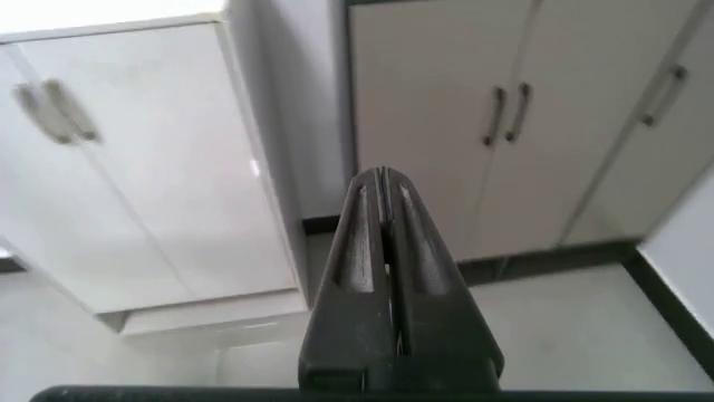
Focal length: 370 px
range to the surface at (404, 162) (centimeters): 71.2
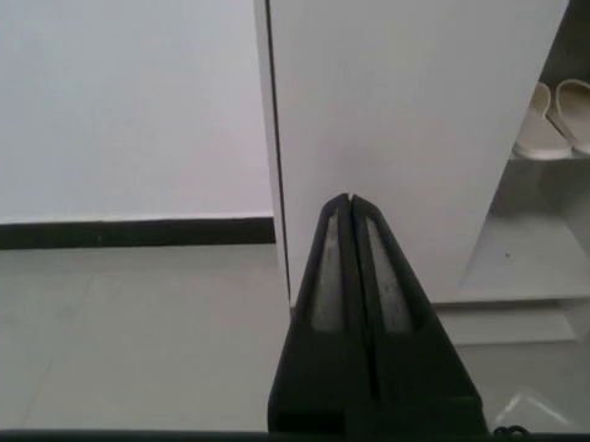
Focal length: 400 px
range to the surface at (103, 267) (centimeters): 81.1
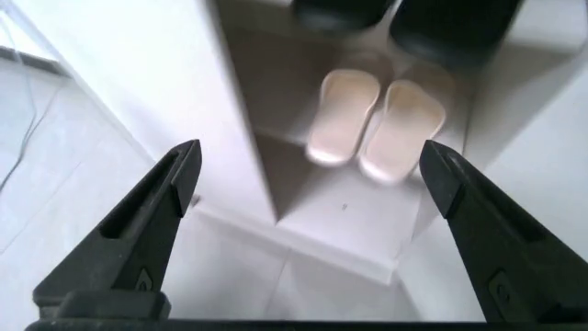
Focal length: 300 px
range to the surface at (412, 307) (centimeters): 62.9
